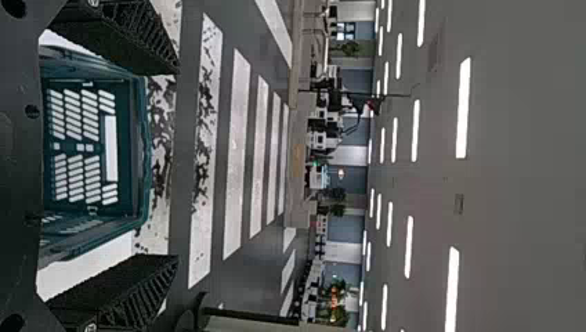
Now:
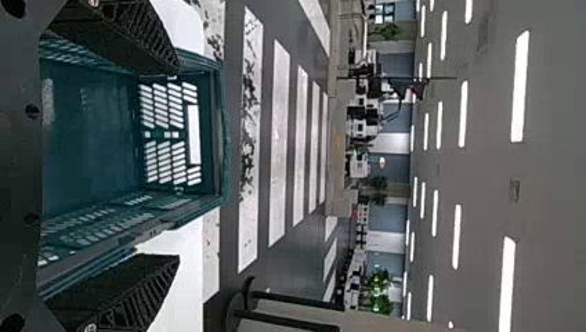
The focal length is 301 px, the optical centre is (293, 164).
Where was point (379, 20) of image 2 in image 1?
[340, 37]
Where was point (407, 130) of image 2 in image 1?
[365, 143]
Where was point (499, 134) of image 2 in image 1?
[446, 151]
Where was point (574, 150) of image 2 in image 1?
[507, 167]
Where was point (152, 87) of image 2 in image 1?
[63, 94]
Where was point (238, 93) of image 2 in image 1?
[193, 101]
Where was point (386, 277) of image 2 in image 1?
[343, 287]
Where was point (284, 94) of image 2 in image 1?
[243, 104]
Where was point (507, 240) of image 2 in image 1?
[453, 250]
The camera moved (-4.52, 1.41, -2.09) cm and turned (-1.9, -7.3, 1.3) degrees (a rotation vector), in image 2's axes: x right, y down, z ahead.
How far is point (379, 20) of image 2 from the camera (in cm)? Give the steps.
Same point in image 1: (340, 37)
Lens distortion: small
Corrected for the turn = (340, 37) rotated by (1.9, 7.3, -1.3) degrees = (378, 20)
Shift in x = 378 - 379 = -1 px, too small to triangulate
Estimated depth ~ 1374.9 cm
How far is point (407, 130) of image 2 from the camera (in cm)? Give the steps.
Same point in image 1: (365, 143)
Lens distortion: small
Corrected for the turn = (365, 143) rotated by (1.9, 7.3, -1.3) degrees = (407, 130)
Shift in x = 407 - 407 = 0 px, too small to triangulate
Estimated depth ~ 1393.6 cm
